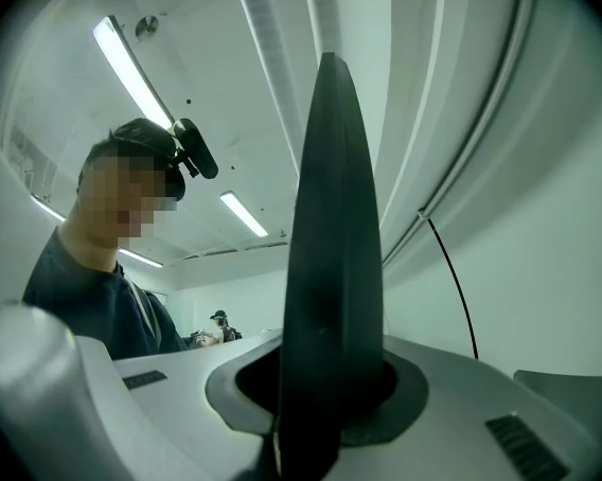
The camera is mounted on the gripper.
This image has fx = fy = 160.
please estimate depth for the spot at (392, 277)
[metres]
1.66
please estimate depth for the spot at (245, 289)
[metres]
4.10
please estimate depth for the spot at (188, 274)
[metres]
4.68
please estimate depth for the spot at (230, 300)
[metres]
4.03
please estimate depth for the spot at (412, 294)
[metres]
1.18
